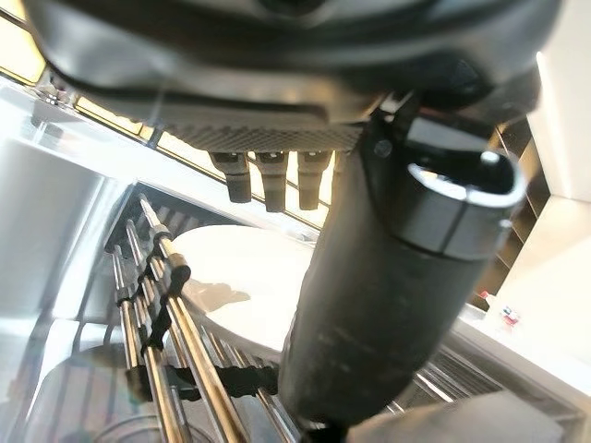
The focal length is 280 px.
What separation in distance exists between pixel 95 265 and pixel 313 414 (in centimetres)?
31.7

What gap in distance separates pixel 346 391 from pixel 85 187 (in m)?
0.321

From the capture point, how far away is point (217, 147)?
2.80 inches

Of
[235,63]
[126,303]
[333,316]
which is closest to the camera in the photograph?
[235,63]

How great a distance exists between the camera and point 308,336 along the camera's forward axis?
74mm

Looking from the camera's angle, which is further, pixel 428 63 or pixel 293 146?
pixel 293 146

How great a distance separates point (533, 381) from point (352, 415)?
10.24 inches

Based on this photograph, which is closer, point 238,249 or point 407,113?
point 407,113

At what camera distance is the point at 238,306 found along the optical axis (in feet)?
0.667

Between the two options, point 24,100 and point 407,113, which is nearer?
point 407,113

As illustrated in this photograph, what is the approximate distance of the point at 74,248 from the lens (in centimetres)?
28.9

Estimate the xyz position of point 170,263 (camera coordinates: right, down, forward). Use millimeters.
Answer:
(-82, 19, 168)

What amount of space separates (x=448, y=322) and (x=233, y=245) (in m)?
0.233

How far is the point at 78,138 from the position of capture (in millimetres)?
276

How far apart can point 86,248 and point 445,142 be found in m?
0.354

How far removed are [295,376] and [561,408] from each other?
0.894 feet

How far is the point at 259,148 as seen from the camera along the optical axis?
0.072 metres

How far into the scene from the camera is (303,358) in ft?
0.256

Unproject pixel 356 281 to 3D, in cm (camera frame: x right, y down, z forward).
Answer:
(1.1, 1.1, 6.1)

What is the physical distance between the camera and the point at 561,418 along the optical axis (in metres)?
0.219

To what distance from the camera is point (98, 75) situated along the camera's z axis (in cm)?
4.7

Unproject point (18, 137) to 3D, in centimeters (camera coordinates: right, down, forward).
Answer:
(-25.7, -8.5, 24.8)

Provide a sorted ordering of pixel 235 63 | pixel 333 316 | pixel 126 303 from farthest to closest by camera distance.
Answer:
1. pixel 126 303
2. pixel 333 316
3. pixel 235 63
